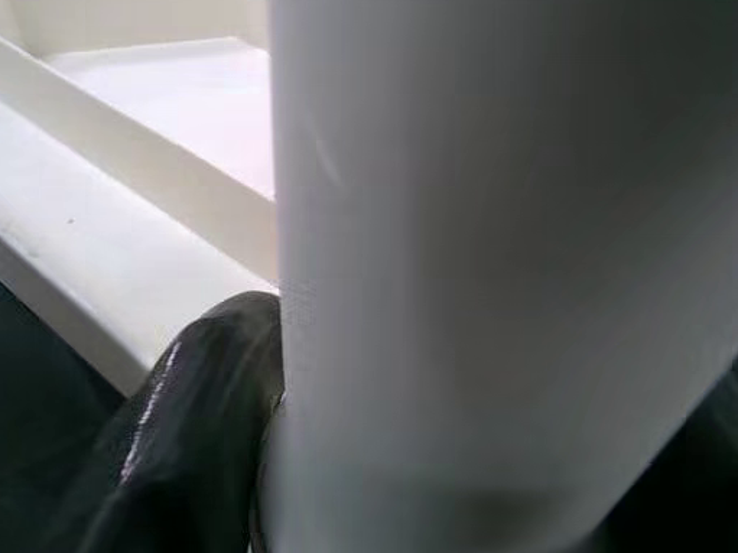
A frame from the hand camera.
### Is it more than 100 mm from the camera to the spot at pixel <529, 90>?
No

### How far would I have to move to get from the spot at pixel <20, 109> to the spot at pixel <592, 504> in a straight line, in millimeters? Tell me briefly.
Close to 225 mm.

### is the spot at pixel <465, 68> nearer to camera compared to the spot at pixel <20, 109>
Yes

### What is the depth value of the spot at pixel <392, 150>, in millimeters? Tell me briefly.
Somewhere near 51 mm.

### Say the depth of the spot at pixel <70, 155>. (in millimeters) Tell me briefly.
188 mm, roughly.

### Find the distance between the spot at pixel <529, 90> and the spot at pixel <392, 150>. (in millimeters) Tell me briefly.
approx 13 mm

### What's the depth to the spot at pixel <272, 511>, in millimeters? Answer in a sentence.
I'd estimate 67 mm.

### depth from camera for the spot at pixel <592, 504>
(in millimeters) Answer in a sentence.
It's about 59 mm away.

